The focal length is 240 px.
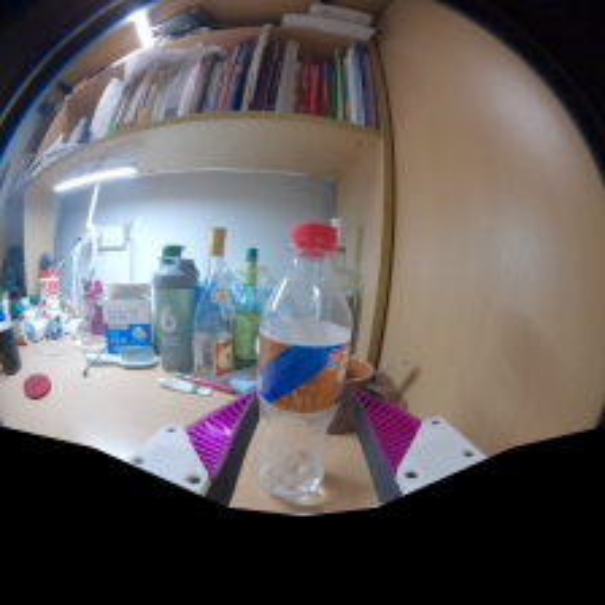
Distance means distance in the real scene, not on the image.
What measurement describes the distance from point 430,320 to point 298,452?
0.207 meters

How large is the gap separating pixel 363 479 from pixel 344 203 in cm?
54.9

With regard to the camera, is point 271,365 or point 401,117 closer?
point 271,365

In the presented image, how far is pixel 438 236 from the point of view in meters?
0.239

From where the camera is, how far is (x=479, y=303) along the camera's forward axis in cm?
17.7

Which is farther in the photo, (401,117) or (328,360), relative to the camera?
(401,117)

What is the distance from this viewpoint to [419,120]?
0.767 feet

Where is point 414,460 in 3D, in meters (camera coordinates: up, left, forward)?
(-0.059, -0.041, 0.064)

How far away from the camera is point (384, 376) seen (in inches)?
13.63

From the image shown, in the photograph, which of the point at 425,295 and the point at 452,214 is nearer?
the point at 452,214

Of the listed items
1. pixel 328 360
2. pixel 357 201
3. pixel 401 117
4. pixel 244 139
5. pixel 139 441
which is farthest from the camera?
pixel 357 201

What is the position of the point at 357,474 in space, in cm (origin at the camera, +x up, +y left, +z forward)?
(-20.1, -6.3, 21.3)

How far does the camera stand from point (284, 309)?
0.140 metres

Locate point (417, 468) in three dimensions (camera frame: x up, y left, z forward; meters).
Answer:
(-0.059, -0.040, 0.059)

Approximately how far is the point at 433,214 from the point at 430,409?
236mm

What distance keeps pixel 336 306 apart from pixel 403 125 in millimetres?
355

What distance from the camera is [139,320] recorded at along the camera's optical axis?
438 mm

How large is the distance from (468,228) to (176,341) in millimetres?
488

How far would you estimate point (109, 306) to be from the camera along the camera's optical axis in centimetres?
39.2

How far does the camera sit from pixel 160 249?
644mm

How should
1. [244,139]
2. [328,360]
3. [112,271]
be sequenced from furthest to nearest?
[112,271] > [244,139] > [328,360]

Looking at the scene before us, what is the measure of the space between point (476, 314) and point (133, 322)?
607mm

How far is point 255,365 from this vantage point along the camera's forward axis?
46.7 centimetres
